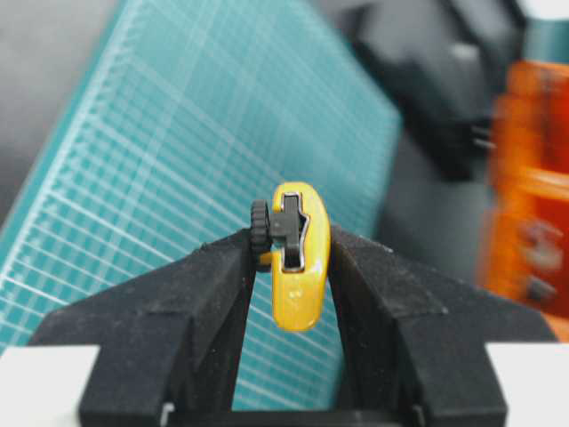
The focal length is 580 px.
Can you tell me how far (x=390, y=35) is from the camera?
53.3 cm

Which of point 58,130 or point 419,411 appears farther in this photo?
point 58,130

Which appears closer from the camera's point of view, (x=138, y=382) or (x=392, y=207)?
(x=138, y=382)

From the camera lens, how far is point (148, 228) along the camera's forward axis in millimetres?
350

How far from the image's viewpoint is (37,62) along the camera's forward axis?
0.30 metres

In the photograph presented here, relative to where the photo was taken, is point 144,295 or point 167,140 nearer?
point 144,295

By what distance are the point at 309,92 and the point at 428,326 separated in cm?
40.5

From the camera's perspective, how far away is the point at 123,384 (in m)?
0.08

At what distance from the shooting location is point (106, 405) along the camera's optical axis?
7.8 centimetres

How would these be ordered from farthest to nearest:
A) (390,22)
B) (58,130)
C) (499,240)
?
1. (390,22)
2. (499,240)
3. (58,130)

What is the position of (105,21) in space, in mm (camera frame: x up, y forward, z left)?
(115, 332, 101)

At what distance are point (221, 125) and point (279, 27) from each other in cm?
10.4

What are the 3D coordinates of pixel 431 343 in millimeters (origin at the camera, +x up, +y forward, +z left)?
(-17, 81, -21)

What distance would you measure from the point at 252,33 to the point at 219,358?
1.133ft

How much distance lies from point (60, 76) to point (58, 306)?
0.12m

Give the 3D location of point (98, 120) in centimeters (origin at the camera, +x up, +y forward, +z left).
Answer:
(5.7, 32.7, 10.3)

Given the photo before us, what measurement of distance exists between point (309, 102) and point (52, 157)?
22.8 cm

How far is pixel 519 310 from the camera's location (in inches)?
3.47

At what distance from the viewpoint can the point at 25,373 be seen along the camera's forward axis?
0.08m

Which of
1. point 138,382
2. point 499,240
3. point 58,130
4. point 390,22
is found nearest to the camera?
point 138,382

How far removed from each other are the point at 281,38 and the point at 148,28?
4.94 inches

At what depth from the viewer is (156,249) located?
355 mm

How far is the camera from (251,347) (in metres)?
0.41
